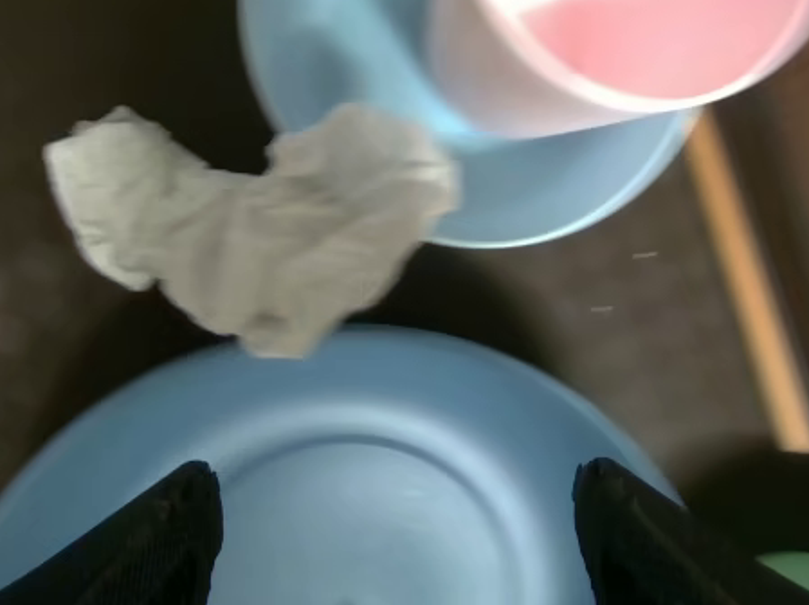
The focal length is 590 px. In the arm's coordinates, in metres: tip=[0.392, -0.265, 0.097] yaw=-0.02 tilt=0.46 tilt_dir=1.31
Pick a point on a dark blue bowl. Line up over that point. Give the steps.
Dark blue bowl: pixel (390, 434)
Spot straight below the gripper: (356, 389)
Offset right in the picture ~ 0.012 m
Offset up in the picture ~ -0.017 m
Picture right, in the arm's axes = (cos(yaw), sin(yaw)) = (cos(-0.02), sin(-0.02)) = (1.000, -0.020)
Picture up, in the arm's axes = (-sin(yaw), cos(yaw)) = (0.020, 1.000)
Move = offset right * picture right + offset up * picture up = 0.012 * (1.000, -0.020) + (-0.017) * (0.020, 1.000) = (0.012, -0.017) m
Goal = tip + move = (0.392, -0.265) + (0.012, -0.017) = (0.404, -0.282) m
Length of the move = sqrt(0.012**2 + (-0.017)**2) = 0.021 m
Lined up already (within 0.02 m)? 0.021 >= 0.02, so no
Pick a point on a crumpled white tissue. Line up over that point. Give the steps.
Crumpled white tissue: pixel (247, 229)
Spot straight below the gripper: (356, 389)
Offset right in the picture ~ -0.028 m
Offset up in the picture ~ 0.045 m
Picture right, in the arm's axes = (cos(yaw), sin(yaw)) = (cos(-0.02), sin(-0.02)) = (1.000, -0.020)
Picture up, in the arm's axes = (-sin(yaw), cos(yaw)) = (0.020, 1.000)
Move = offset right * picture right + offset up * picture up = -0.028 * (1.000, -0.020) + 0.045 * (0.020, 1.000) = (-0.027, 0.046) m
Goal = tip + move = (0.392, -0.265) + (-0.027, 0.046) = (0.365, -0.219) m
Length of the move = sqrt((-0.027)**2 + 0.046**2) = 0.053 m
Lined up already (within 0.02 m)? 0.053 >= 0.02, so no
